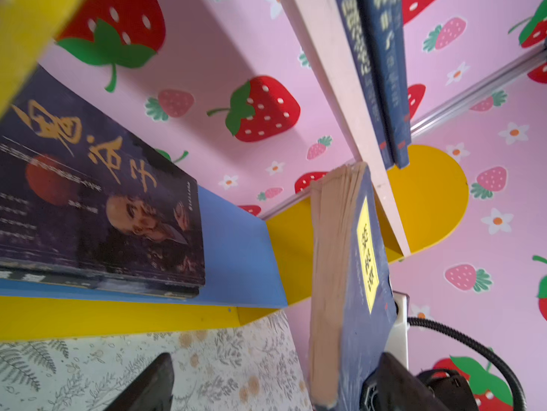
Work out how far the portrait-cover book at pixel (x=83, y=203) is from the camera's viewpoint. Use cm.
=> 21.6 centimeters
I want to know how far the spot at pixel (x=221, y=224) is from the camera. Use cm.
=> 45.7 centimeters
Judge whether the spot at pixel (x=288, y=378) lies more than 100 centimeters away from the camera. Write 1 for yes and 0 for no.
=> 0
Work out how far the portrait-cover book at pixel (x=83, y=203) is from the spot at pixel (x=288, y=378). Use cm.
=> 65.1 centimeters
Need to know how much deeper the spot at pixel (x=477, y=326) is than the spot at pixel (x=458, y=176). Use cm.
=> 15.4 centimeters
Compute the norm of the vector from the spot at pixel (x=104, y=251) to the spot at pixel (x=477, y=326). Use cm.
=> 79.0 centimeters
Report the depth value at the spot at pixel (x=234, y=398). Use cm.
=> 47.4 centimeters
